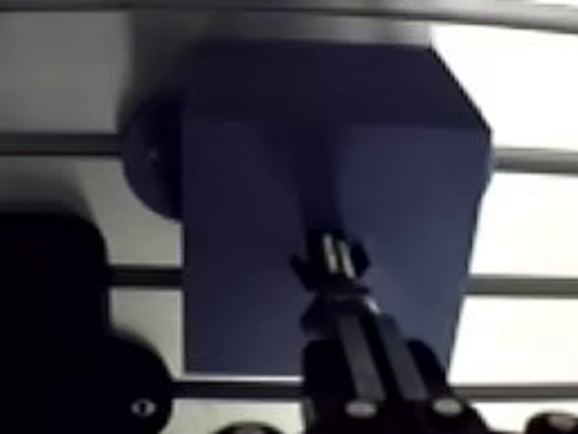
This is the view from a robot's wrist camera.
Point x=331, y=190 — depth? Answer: about 20.8 cm
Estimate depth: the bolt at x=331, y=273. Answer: about 20.1 cm
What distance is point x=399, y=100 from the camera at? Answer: about 21.8 cm
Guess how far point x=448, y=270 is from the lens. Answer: about 21.9 cm
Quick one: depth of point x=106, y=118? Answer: about 27.0 cm
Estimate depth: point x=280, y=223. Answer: about 21.1 cm
